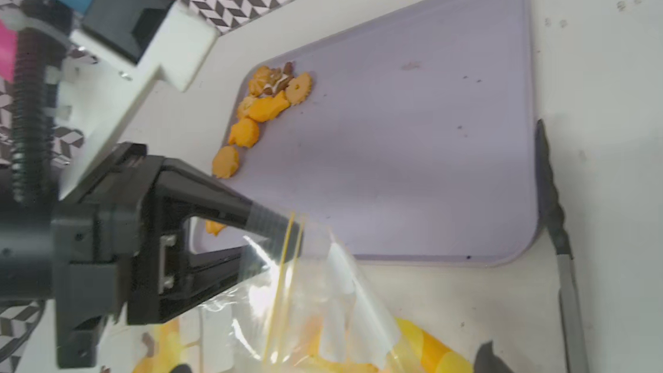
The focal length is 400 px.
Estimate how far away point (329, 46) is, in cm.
47.8
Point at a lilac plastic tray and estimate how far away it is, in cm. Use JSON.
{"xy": [401, 155], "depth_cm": 34.9}
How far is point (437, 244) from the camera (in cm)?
29.7
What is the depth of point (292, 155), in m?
0.425
